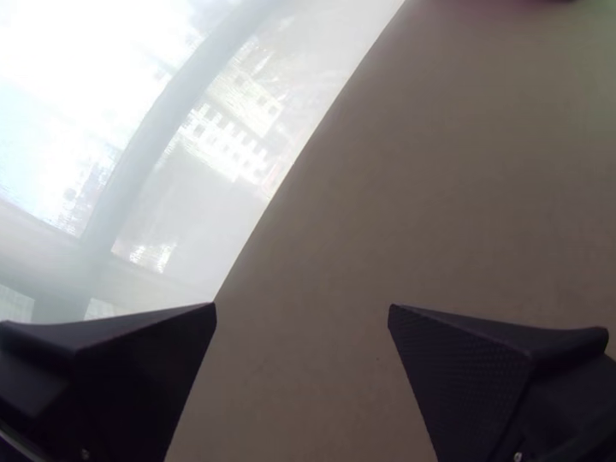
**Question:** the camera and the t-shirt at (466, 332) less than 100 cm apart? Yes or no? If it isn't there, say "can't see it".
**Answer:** can't see it

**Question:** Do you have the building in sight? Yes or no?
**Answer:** Yes

